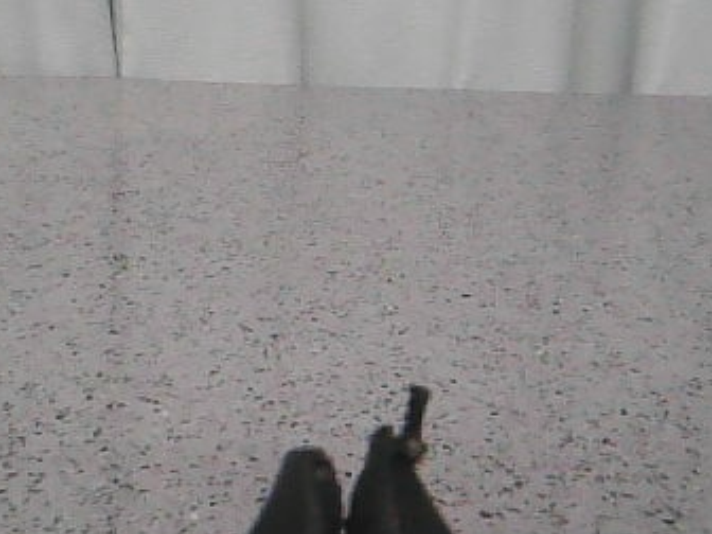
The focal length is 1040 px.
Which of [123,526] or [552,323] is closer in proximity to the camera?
[123,526]

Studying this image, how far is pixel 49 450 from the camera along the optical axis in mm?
275

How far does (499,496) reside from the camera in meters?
0.266

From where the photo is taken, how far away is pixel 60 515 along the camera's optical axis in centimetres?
25.2

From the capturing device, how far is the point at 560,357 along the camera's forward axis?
13.05 inches

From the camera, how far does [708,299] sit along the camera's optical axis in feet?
1.228

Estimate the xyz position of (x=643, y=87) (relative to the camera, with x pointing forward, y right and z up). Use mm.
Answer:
(627, 172, 108)

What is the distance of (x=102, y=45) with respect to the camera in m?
0.587

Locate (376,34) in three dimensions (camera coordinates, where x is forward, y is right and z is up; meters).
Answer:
(0.617, 0.012, 0.138)

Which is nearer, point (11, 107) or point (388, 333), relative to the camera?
point (388, 333)

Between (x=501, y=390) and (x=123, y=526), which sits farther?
(x=501, y=390)

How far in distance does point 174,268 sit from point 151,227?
0.038 meters

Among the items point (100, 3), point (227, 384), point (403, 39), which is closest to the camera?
point (227, 384)

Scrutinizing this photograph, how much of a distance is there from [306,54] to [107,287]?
0.995 ft

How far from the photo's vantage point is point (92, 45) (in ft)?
1.925

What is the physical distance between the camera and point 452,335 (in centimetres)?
34.1

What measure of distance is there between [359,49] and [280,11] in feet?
0.192

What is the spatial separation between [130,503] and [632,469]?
13.0 cm

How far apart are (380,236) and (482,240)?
40 mm

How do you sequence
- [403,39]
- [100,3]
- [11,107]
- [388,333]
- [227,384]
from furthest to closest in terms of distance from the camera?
[403,39] > [100,3] > [11,107] > [388,333] > [227,384]

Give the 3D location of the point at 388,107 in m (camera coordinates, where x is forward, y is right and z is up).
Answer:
(0.572, 0.018, 0.088)

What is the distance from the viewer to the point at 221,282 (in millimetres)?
367

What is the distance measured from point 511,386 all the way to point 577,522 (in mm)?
62
